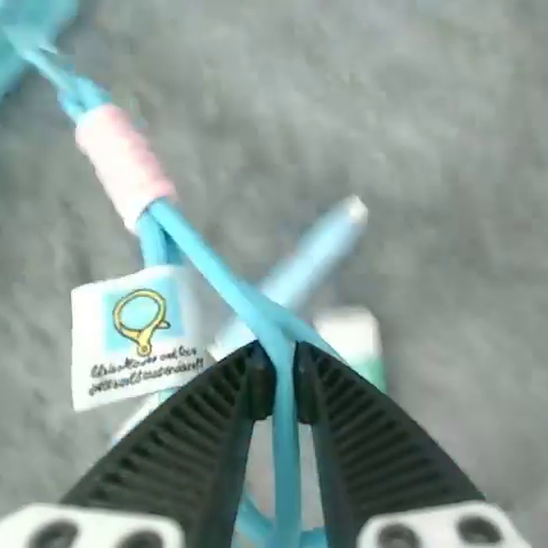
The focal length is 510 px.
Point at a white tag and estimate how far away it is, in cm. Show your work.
Position in the image: (136, 347)
Edge pixels: (116, 279), (145, 393)
Apparent size = √((145 - 116)² + (393 - 279)²) = 118 px
Physical size ≈ 3.2 cm
Distance = focal length × physical size / apparent size = 510 × 3.2 / 118 = 13.8 cm
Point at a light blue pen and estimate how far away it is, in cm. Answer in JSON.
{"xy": [331, 239], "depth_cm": 18.1}
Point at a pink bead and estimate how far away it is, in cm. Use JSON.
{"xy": [128, 170], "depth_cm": 14.6}
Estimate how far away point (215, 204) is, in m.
0.181
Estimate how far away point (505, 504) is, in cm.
19.8
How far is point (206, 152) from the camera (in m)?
0.178
